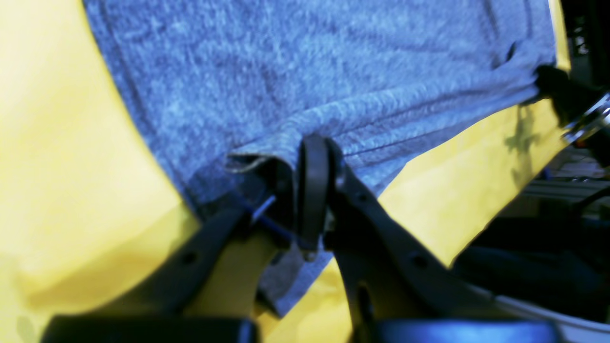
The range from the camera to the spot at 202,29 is 123 millimeters.
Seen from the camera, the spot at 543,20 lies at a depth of 402 millimeters.
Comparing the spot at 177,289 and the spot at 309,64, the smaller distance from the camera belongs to the spot at 177,289.
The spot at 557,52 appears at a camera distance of 460 millimeters.
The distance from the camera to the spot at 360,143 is 167 millimeters.
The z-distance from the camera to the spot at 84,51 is 99 millimeters.
